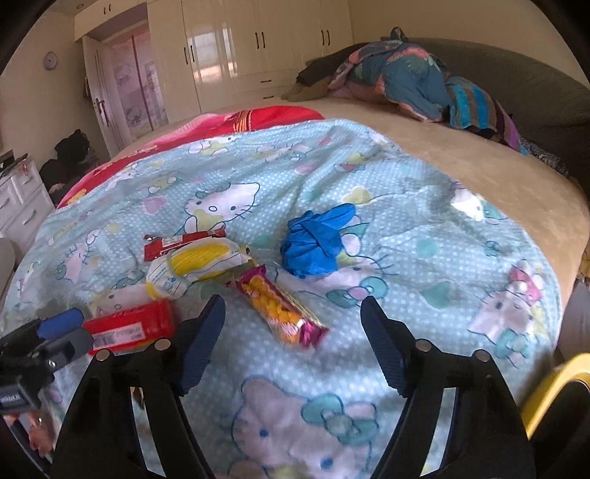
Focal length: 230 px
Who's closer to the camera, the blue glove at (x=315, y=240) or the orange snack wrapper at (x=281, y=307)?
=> orange snack wrapper
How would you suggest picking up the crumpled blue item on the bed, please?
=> Pinch a raised fold from above and lift it gently, as it looks soft and thin.
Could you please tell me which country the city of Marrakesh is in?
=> Marrakesh is in Morocco.
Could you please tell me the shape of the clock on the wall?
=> It's round.
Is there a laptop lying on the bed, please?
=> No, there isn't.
